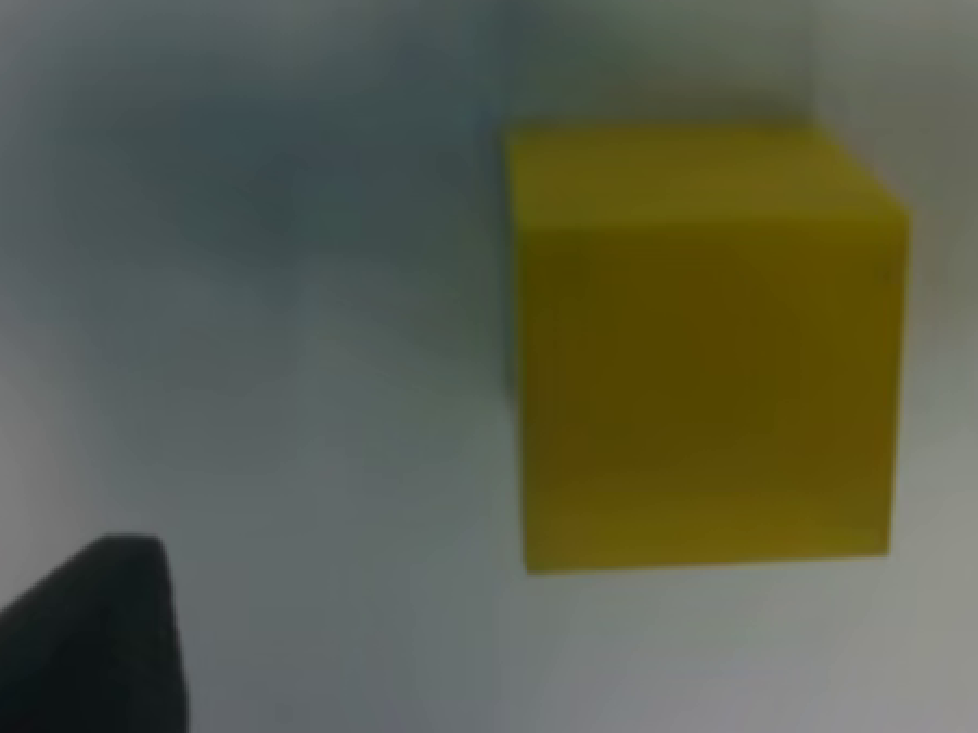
The yellow block: how wide?
1.7 in
